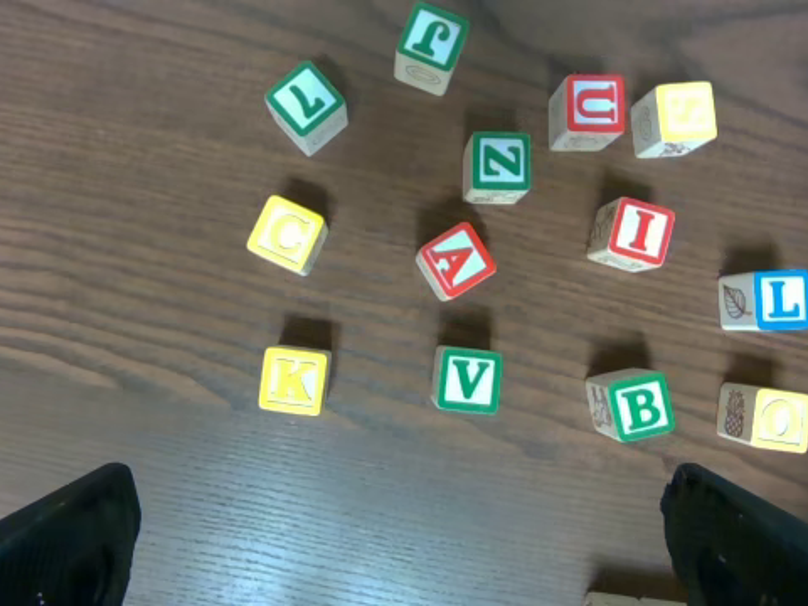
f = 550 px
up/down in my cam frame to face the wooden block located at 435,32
Go up to aim at the wooden block located at 435,32.
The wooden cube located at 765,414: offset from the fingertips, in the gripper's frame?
Using the gripper's own axes, the move from the fingertips to the wooden cube located at 765,414 is 18.7 centimeters to the right, 9.9 centimeters down and 15.1 centimeters forward.
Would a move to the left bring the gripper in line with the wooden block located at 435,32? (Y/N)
N
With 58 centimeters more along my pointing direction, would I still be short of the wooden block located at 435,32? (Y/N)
N
